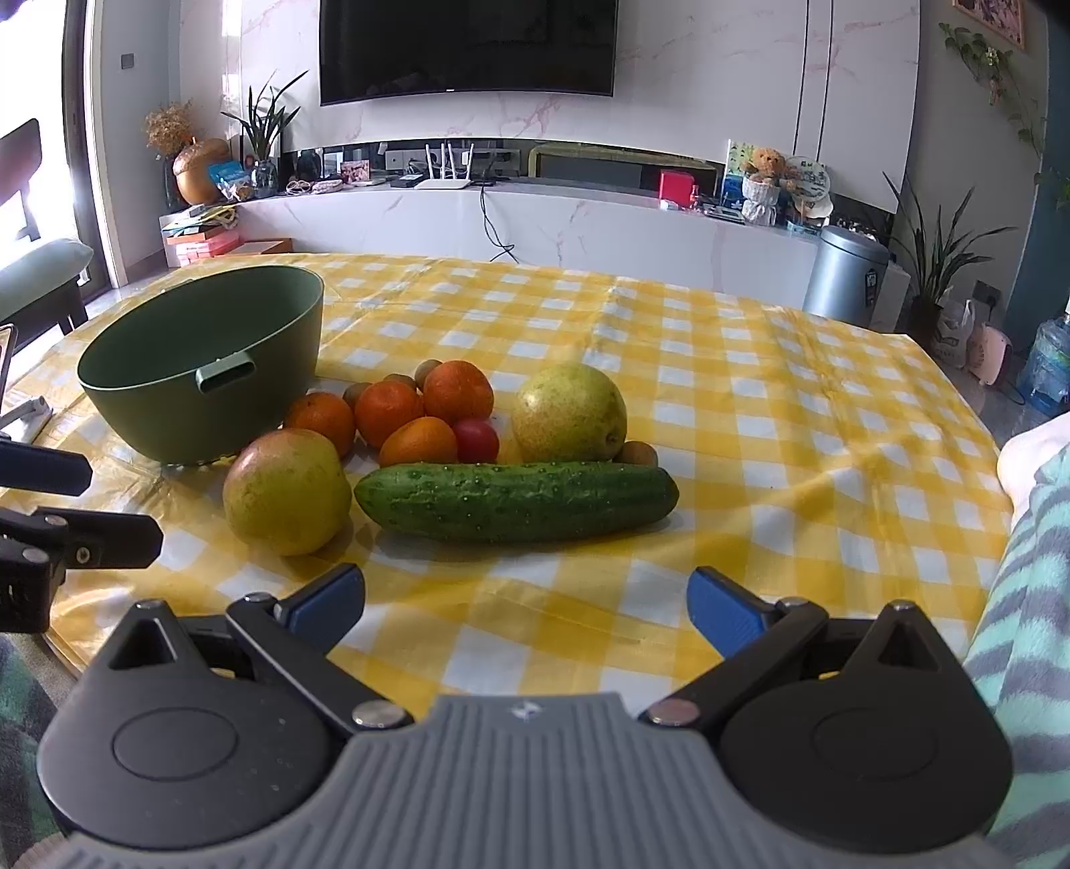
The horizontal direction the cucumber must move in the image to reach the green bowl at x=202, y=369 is left.
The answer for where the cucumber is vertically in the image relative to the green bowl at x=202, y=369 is down.
